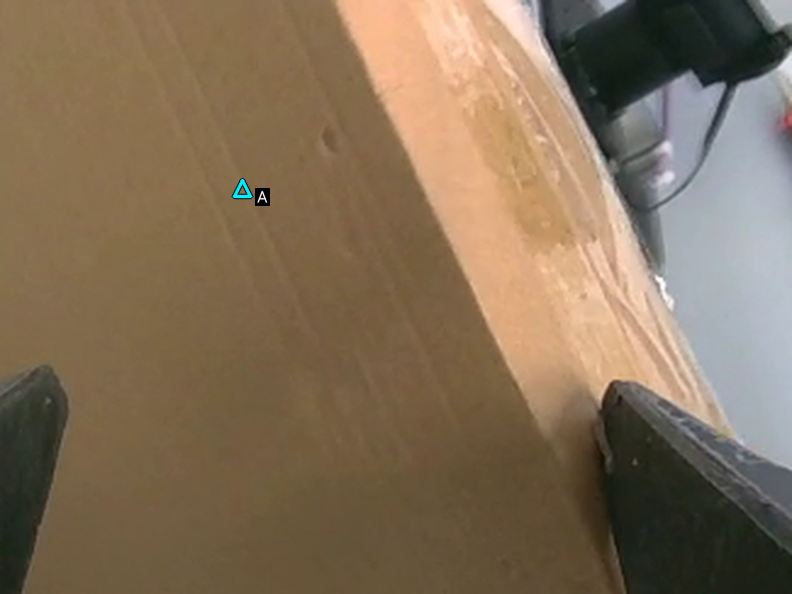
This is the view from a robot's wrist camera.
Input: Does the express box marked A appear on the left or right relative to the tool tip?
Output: left
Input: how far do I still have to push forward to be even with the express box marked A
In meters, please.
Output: 0.032 meters
